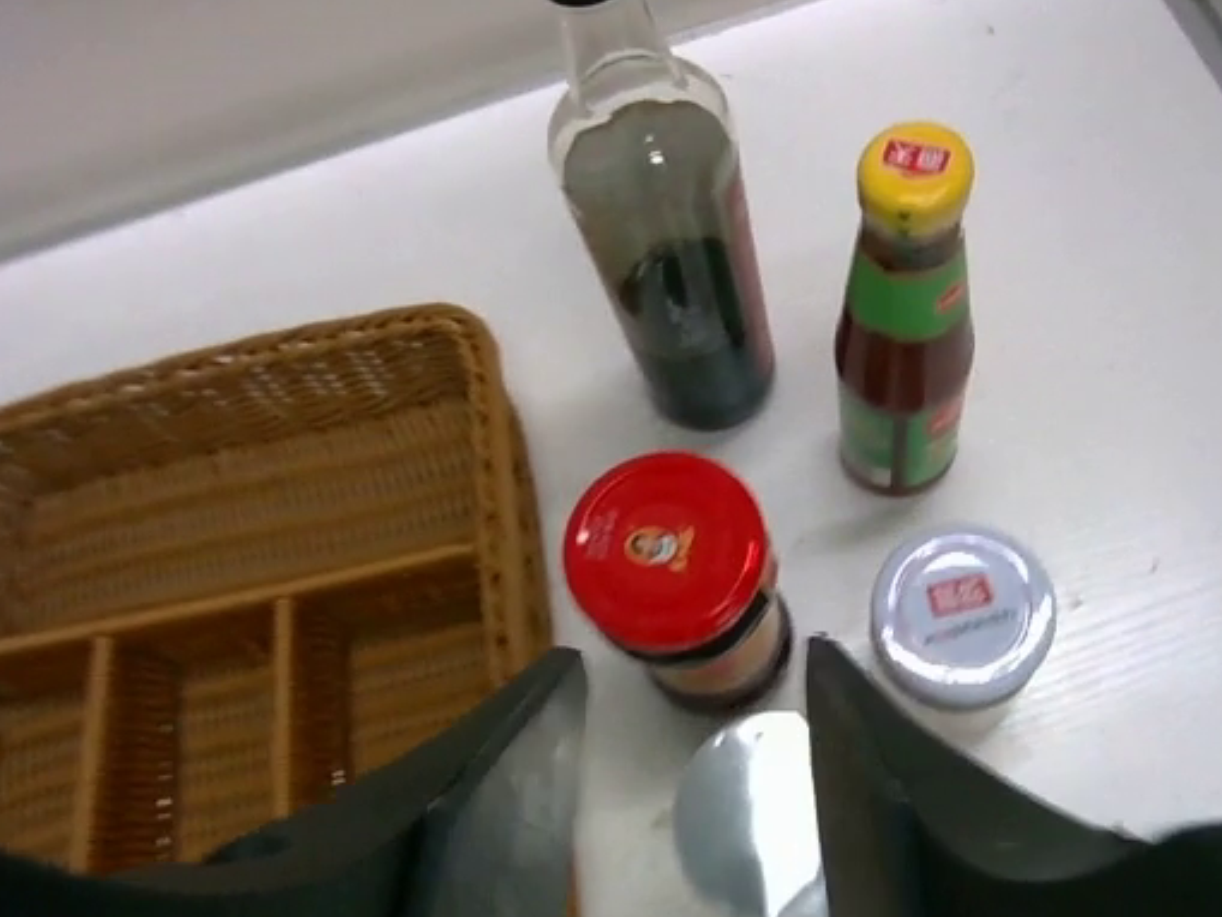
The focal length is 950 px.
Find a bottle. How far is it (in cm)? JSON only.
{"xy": [642, 150], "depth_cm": 30.7}
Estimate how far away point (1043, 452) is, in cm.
43.5
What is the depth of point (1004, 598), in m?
0.318
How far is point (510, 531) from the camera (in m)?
0.389
